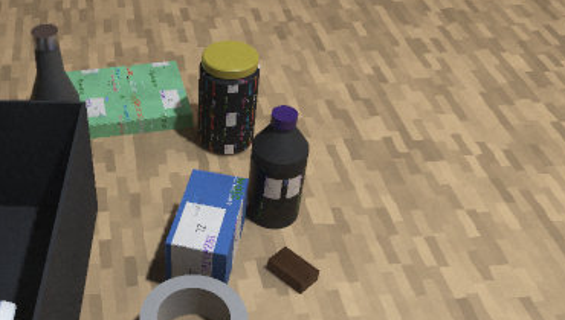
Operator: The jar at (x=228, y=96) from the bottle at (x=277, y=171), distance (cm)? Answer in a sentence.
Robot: My estimate is 14.6 cm.
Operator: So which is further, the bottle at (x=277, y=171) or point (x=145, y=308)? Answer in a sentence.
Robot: It would be the bottle at (x=277, y=171).
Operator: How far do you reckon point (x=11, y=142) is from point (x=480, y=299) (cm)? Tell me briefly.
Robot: Estimated: 57.1 cm.
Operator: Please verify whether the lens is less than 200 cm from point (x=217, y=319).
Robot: Yes
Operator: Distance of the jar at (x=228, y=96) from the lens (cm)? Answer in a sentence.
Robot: That's 89.3 cm.
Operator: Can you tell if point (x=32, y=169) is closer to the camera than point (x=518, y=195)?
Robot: Yes
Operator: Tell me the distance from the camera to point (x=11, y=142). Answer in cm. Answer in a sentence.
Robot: It's 77.3 cm away.
